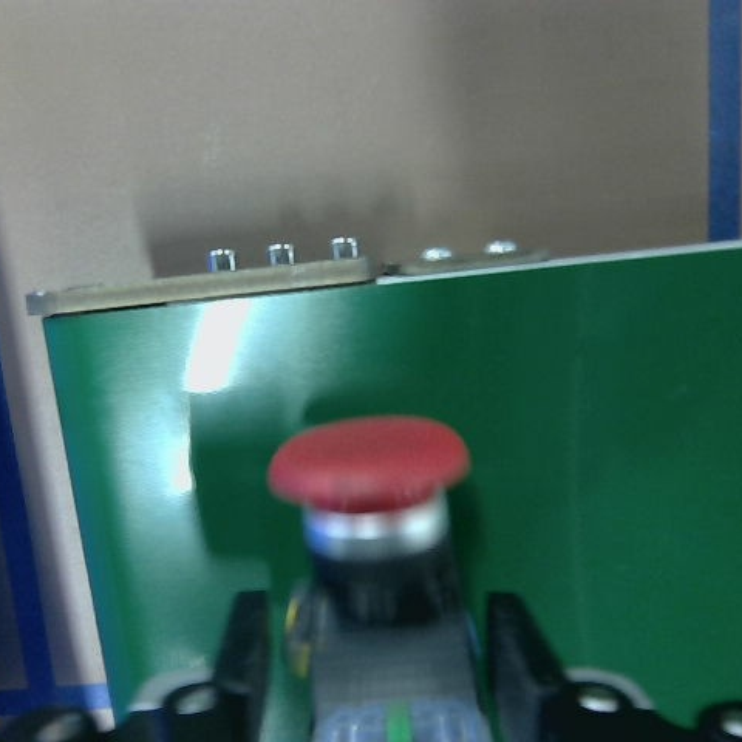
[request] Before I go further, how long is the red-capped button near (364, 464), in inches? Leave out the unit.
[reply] 1.8
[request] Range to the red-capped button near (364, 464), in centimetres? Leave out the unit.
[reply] 15.6
